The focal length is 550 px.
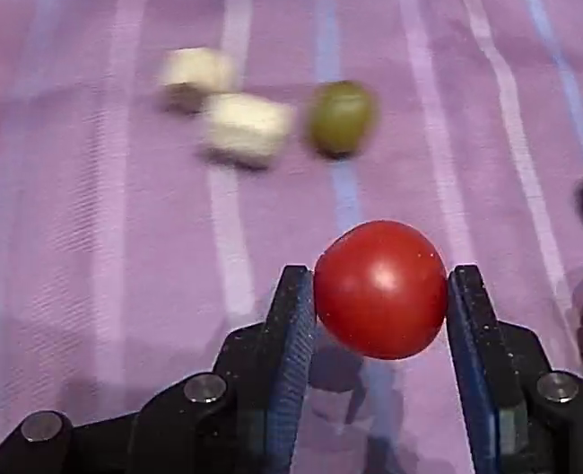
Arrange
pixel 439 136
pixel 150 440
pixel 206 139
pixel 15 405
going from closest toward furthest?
1. pixel 150 440
2. pixel 15 405
3. pixel 206 139
4. pixel 439 136

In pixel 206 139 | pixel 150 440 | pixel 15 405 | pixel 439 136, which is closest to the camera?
pixel 150 440

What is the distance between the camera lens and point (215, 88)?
19.5 centimetres

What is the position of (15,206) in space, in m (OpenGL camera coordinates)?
(-0.100, 0.007, -0.181)

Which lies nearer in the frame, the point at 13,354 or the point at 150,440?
the point at 150,440

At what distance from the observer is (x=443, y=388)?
180 mm

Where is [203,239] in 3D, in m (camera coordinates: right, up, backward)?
(-0.031, -0.001, -0.190)

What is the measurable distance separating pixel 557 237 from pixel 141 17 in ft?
0.648

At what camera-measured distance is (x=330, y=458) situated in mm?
169

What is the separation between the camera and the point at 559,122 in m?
0.233

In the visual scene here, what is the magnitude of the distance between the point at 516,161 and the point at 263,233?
4.46 inches

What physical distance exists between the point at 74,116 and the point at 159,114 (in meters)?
0.033

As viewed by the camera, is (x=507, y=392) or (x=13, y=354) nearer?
(x=507, y=392)

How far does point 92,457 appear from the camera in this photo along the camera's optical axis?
74 mm

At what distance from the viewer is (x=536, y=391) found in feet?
0.252

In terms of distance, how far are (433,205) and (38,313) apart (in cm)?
15.0

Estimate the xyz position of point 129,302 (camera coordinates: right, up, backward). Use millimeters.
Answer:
(-54, -23, -178)

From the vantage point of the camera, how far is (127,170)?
194 mm

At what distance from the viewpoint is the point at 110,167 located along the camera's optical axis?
0.633 ft

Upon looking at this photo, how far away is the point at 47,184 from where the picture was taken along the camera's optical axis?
0.186 meters

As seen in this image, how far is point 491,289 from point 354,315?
0.104m

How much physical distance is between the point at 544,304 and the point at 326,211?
9.2cm

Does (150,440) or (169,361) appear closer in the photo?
(150,440)
